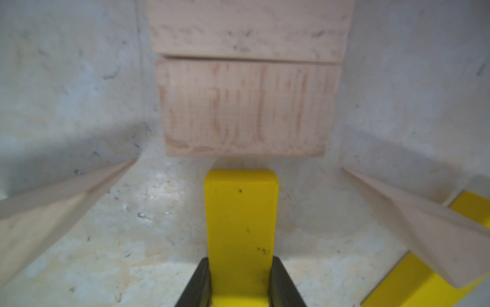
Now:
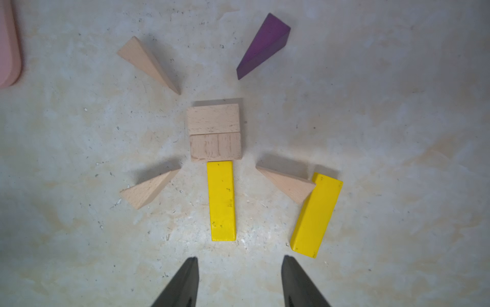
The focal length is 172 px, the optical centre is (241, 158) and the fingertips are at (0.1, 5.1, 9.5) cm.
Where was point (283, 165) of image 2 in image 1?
[404, 171]
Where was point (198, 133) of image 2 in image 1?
[190, 52]
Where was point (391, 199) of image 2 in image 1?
out of view
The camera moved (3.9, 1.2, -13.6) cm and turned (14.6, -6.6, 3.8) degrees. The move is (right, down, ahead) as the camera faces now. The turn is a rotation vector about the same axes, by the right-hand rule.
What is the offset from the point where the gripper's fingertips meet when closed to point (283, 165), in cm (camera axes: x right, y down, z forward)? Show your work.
Match in image 1: (404, 171)
Lens distortion: small
With the camera's turn undone = (404, 171) rotated by (-14.6, 6.6, -3.8) degrees = (459, 208)
Disparity in x = 459 - 283 = 176 px
Pixels from centre = 459 - 241 = 218 px
Depth = (focal length · move right - pixels from centre · move ahead) / disparity = (172 · 3.9 - 218 · (-13.6)) / 176 = (670.8 - (-2964.8)) / 176 = 3635.6 / 176 = 20.7 cm
Right of the camera = (x - centre x) · depth / focal length = (283 - 241) · 20.7 / 172 = 5.1 cm
Down from the camera = (y - centre y) · depth / focal length = (165 - 158) · 20.7 / 172 = 0.8 cm
From the fingertips = (right, down, depth) - fingertips = (5.1, 0.8, 20.7) - (0.1, 5.1, 9.5) = (5.0, -4.3, 11.2) cm
Between the fingers? no
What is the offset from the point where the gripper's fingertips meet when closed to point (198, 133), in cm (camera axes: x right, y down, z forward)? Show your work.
Match in image 1: (190, 52)
Lens distortion: small
With the camera's turn undone = (190, 52) rotated by (-14.6, 6.6, -3.8) degrees = (211, 110)
Disparity in y = 110 - 133 = -23 px
Pixels from centre = 110 - 158 = -48 px
Depth = (focal length · move down - pixels from centre · move ahead) / disparity = (172 · 1.2 - (-48) · (-13.6)) / (-23) = (206.4 - 652.8) / (-23) = -446.4 / (-23) = 19.4 cm
Right of the camera ≈ -4.9 cm
Down from the camera ≈ -2.6 cm
From the fingertips = (right, down, depth) - fingertips = (-4.9, -2.6, 19.4) - (0.1, 5.1, 9.5) = (-5.0, -7.7, 9.9) cm
Between the fingers? no
